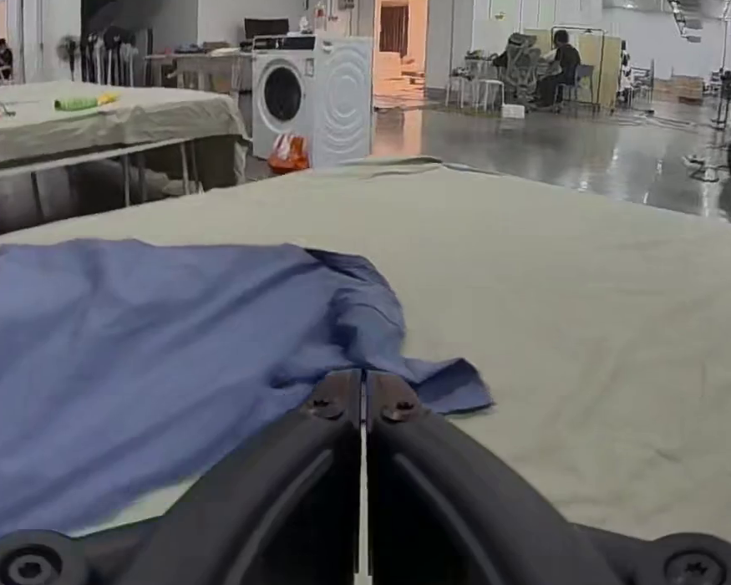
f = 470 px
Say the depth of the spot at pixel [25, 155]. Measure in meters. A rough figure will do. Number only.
1.12

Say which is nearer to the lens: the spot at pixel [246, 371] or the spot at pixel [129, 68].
spot at pixel [246, 371]

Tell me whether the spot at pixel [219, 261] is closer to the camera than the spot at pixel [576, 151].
Yes.

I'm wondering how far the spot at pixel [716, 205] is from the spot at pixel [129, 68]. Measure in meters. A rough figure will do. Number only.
6.75

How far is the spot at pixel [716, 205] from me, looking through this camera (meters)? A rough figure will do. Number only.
2.63

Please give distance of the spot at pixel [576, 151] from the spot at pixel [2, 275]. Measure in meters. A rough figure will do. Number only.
4.54

